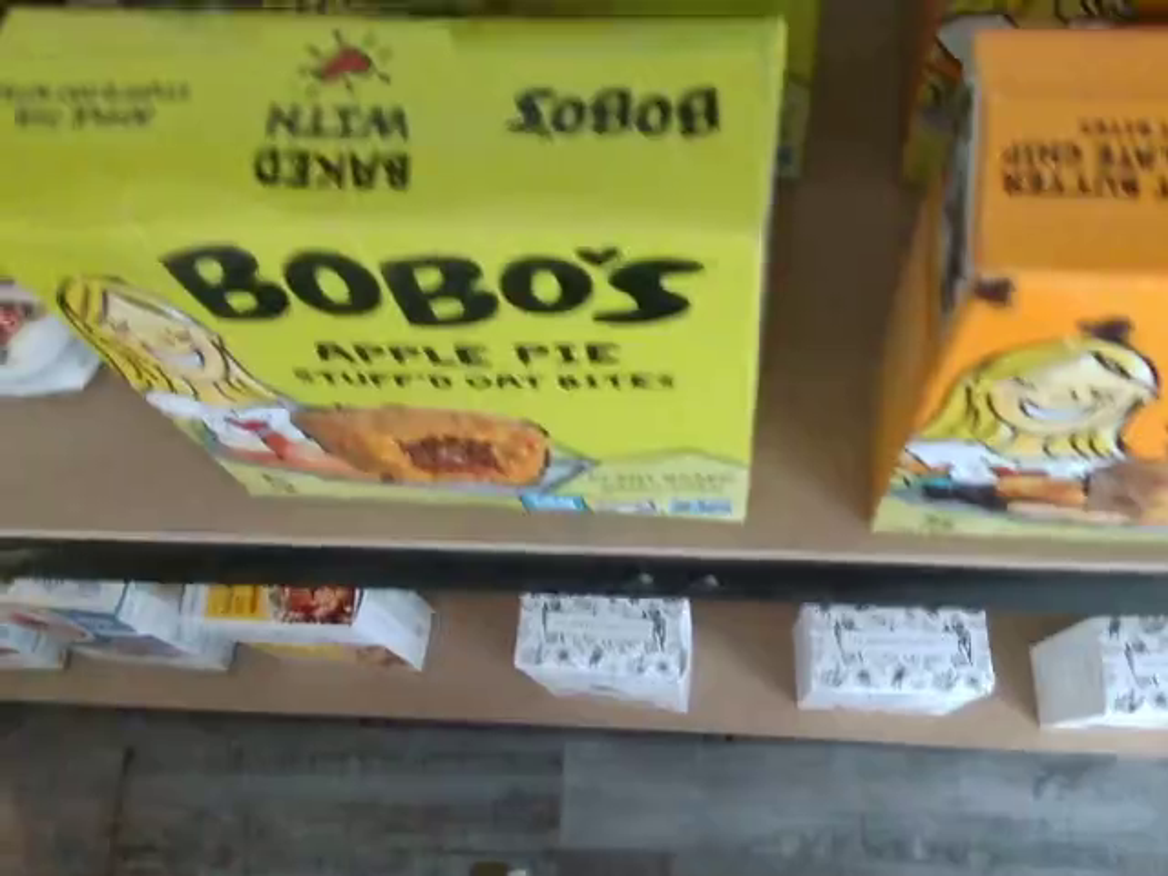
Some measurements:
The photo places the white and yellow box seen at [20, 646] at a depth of 0.95 metres.
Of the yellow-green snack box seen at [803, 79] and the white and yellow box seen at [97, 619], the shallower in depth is the yellow-green snack box.
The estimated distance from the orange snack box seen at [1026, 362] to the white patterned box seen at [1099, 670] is 0.64 metres.
